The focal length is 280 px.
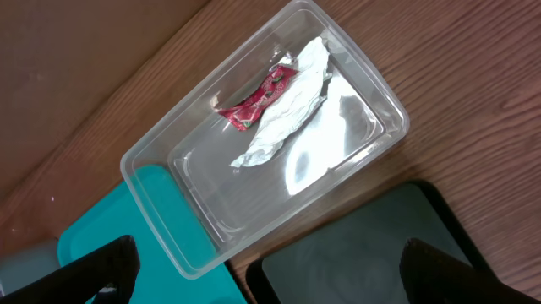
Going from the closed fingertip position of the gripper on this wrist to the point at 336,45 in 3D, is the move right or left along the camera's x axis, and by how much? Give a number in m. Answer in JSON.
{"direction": "right", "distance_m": 0.080}

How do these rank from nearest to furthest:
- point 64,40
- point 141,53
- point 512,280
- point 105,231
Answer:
point 512,280 → point 64,40 → point 141,53 → point 105,231

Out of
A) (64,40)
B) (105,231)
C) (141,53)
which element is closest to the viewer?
(64,40)

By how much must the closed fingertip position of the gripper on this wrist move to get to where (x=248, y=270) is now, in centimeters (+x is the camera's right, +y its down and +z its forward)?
(-3.0, 14.8, 32.2)

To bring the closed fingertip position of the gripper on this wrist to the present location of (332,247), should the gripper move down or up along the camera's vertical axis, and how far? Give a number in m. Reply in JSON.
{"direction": "down", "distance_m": 0.100}

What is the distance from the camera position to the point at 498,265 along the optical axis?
1.068 feet

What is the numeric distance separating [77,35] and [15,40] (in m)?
0.065

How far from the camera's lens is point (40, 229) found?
55.5 cm

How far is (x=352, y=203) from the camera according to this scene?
1.234 feet

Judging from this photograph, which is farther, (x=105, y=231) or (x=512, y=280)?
(x=105, y=231)

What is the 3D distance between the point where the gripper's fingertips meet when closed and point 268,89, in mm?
294

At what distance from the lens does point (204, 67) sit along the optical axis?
447 mm

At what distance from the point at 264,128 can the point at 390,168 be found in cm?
17.6

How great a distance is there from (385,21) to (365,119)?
135 mm

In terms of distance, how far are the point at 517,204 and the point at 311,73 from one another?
29.1cm

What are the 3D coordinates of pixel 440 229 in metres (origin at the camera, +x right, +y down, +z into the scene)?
(0.217, 0.099, 0.342)

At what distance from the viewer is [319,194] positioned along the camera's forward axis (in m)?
0.383

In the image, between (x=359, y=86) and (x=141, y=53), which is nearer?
(x=359, y=86)

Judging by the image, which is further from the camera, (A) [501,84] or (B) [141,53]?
(B) [141,53]

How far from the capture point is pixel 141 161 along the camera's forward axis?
0.383 m

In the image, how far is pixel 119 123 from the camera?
497 mm

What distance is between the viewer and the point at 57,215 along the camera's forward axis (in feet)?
1.778

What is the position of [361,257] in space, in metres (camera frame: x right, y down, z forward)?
(0.126, 0.144, 0.369)

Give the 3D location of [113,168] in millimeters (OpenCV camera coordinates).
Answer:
(-284, 32, 501)

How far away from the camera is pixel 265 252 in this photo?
412 mm

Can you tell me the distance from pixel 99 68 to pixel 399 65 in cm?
45.2

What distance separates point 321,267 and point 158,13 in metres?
0.445
